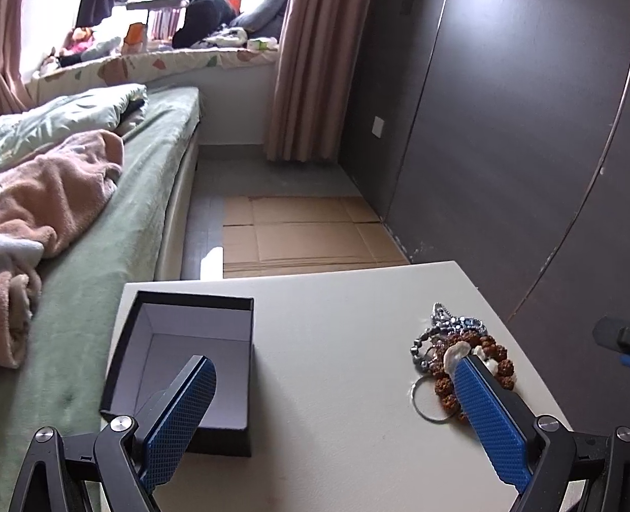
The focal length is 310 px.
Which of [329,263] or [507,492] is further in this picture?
[329,263]

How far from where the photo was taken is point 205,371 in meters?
0.10

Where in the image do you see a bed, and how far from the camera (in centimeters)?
(76, 247), 34.1 centimeters

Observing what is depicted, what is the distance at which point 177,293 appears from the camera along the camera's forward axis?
23.9 centimetres

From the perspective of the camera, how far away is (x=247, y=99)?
59.21 inches

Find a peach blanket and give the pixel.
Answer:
[0, 231]

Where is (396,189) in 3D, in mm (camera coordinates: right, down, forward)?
(326, -270, 1219)

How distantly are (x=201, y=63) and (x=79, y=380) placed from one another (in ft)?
5.23

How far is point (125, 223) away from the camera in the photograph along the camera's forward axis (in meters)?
0.41

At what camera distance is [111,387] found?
0.546 feet

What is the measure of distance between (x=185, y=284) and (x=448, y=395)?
292mm

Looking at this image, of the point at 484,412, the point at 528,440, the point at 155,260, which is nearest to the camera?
the point at 528,440

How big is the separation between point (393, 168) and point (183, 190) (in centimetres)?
82.0

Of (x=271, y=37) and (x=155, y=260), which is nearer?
(x=155, y=260)

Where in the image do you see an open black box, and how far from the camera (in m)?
(185, 325), 0.258 m

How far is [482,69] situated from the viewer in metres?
0.69

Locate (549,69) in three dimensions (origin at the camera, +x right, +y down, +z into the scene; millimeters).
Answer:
(535, -448, 479)

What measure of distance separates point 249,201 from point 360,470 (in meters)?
1.28

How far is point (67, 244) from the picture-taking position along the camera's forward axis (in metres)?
0.33

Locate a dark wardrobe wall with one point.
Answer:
(533, 119)

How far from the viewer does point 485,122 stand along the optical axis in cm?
72.2
